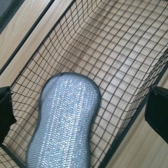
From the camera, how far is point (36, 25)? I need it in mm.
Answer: 306 millimetres
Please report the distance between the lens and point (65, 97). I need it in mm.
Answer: 233 millimetres
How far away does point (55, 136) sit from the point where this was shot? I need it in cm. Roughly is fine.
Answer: 22 centimetres
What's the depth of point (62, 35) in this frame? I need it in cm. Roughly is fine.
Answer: 28 centimetres
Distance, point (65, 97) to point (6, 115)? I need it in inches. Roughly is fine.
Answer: 6 inches
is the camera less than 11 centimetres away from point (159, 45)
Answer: No
